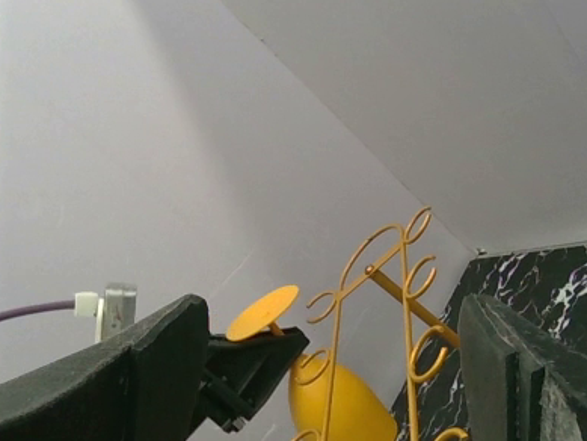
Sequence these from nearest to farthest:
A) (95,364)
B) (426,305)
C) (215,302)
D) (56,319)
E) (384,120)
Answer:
(95,364) < (56,319) < (215,302) < (384,120) < (426,305)

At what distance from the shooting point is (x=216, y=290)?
854 millimetres

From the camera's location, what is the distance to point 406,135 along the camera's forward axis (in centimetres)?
92.2

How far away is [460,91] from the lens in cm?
78.7

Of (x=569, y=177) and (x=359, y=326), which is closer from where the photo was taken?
(x=569, y=177)

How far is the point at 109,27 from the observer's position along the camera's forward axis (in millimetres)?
842

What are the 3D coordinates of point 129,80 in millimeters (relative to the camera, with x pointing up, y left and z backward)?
(189, 221, -843)

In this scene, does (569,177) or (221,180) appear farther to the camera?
(221,180)

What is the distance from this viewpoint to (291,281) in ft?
2.969

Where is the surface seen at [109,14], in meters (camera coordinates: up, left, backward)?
(0.279, 0.247, -0.845)

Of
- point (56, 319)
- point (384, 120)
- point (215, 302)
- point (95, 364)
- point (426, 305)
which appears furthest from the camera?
point (426, 305)

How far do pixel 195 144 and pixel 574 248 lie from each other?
1.866 feet

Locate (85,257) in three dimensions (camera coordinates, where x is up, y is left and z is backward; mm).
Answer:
(-48, 262, -787)

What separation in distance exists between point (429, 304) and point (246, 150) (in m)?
0.405

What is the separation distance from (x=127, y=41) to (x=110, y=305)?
49.7 centimetres

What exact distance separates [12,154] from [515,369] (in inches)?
30.68

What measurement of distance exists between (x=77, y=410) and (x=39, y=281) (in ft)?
2.418

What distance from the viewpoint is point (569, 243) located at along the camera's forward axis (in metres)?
0.840

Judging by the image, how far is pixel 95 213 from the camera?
2.626 feet

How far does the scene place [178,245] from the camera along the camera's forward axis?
2.754ft

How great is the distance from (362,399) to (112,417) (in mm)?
460

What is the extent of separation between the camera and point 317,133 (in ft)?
3.155
